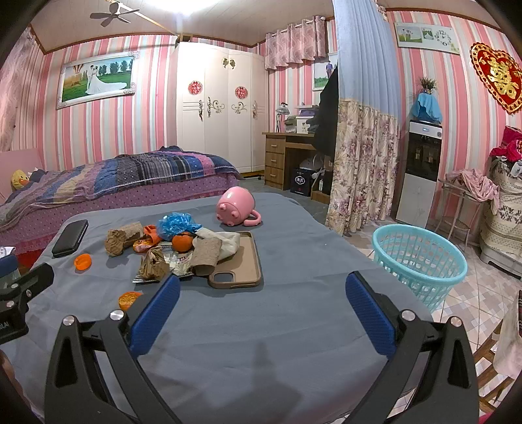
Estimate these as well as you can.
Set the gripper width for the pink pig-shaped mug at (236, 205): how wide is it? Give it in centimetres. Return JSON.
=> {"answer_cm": 8.9}
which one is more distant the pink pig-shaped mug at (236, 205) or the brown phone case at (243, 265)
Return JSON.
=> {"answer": "pink pig-shaped mug"}
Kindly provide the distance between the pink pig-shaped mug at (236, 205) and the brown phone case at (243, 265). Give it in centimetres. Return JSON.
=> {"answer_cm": 15.7}
